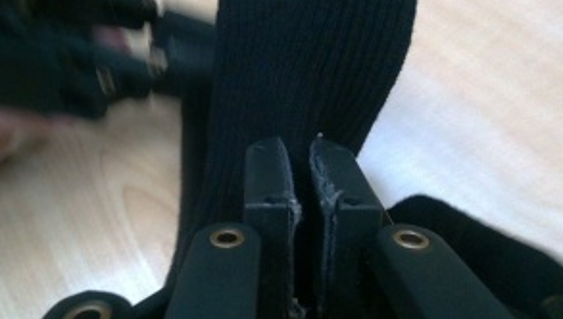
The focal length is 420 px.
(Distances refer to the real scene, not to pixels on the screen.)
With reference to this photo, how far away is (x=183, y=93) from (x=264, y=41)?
7.3cm

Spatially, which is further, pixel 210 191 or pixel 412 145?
pixel 412 145

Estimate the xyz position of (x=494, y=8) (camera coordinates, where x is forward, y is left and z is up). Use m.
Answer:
(0.227, -0.112, 0.080)

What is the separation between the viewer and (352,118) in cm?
11.3

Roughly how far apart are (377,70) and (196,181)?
107 mm

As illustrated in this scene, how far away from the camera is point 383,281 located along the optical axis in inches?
2.73

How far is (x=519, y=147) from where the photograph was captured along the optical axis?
18.9cm

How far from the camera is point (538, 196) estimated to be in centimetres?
17.8

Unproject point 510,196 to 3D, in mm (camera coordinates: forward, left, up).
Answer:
(179, -94, -16)

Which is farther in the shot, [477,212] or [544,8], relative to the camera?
[544,8]

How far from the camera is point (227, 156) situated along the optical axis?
0.12 m

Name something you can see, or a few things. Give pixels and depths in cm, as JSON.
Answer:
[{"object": "black cloth", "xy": [308, 60], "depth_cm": 10.9}]

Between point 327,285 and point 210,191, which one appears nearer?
point 327,285

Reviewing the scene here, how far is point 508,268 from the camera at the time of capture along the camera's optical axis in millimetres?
154

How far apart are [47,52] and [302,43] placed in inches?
3.87

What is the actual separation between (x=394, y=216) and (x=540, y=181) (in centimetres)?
6.3

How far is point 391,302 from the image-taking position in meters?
0.07

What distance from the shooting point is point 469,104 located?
0.662 feet
